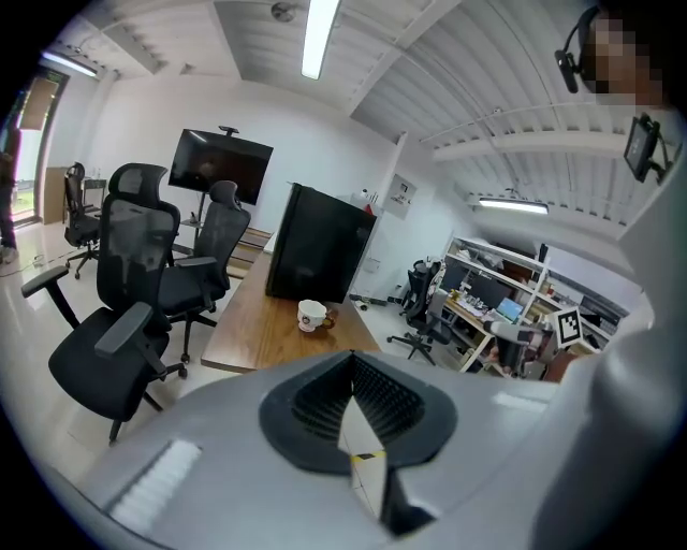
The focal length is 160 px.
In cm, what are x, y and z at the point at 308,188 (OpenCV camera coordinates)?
(-14.2, -32.1, 56.6)

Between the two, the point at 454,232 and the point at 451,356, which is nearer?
the point at 451,356

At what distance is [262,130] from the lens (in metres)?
1.59

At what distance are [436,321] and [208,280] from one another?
6.702 feet

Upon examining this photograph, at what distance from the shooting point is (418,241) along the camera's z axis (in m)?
2.75

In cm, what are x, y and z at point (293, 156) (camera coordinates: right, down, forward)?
(-70.1, -156.5, 184.0)

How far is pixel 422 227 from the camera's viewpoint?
2672 millimetres

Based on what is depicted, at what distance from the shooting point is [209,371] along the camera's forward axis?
76.8 cm

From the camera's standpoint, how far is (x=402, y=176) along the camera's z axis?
220.6 cm

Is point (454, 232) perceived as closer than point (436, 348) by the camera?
No

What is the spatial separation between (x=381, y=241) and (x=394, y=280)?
81.5cm

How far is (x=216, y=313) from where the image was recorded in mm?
1277

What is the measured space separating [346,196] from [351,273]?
1500mm

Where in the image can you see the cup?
(312, 315)

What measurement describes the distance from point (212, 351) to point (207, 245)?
1.04 m

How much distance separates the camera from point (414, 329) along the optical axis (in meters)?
2.51

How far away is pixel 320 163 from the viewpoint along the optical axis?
1972 mm
